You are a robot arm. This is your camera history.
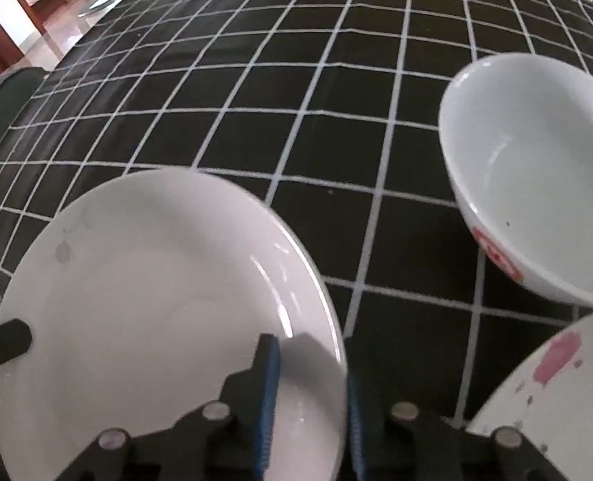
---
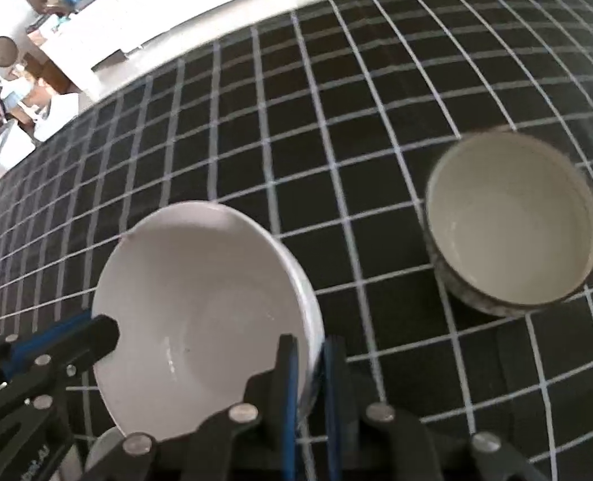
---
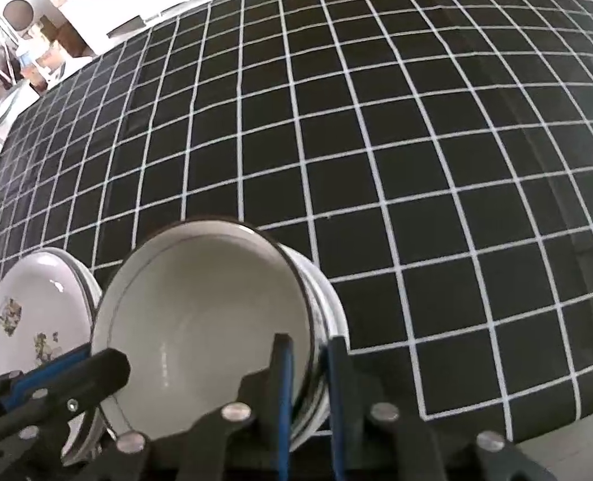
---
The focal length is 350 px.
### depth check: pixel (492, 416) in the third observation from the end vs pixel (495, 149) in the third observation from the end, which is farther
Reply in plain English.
Pixel (495, 149) in the third observation from the end is further away.

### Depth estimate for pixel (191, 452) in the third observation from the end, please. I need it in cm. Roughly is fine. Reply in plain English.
The depth is 6 cm.

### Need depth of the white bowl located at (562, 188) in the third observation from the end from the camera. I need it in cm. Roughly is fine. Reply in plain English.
The depth is 12 cm.

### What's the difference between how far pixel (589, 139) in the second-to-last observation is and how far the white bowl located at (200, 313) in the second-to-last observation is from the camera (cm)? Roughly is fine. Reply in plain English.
Around 5 cm deeper.

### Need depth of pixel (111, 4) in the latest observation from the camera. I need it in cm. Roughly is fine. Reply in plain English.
I'd say 119 cm.

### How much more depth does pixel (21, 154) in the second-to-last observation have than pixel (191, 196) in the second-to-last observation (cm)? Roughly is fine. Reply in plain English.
Around 96 cm deeper.

